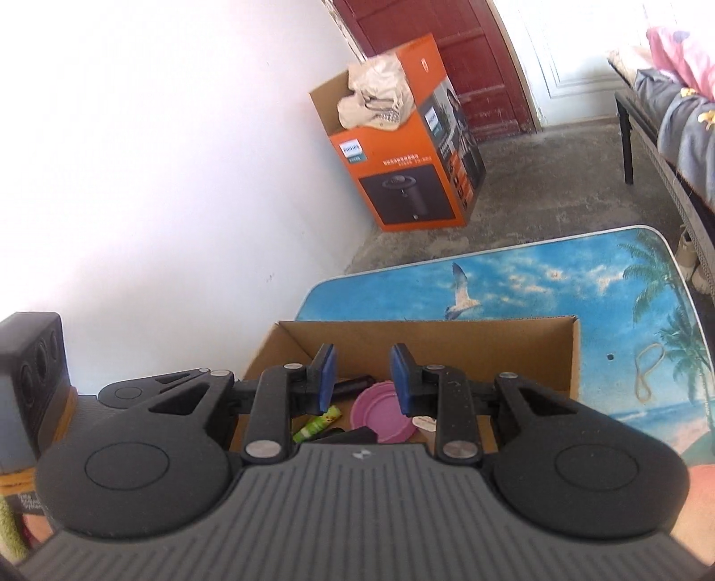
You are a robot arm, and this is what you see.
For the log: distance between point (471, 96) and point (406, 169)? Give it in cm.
85.2 centimeters.
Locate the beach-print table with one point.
(536, 285)
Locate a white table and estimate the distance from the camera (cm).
White table not visible.
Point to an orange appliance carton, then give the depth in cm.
(402, 178), 130.8 centimeters
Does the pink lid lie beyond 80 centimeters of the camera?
No.
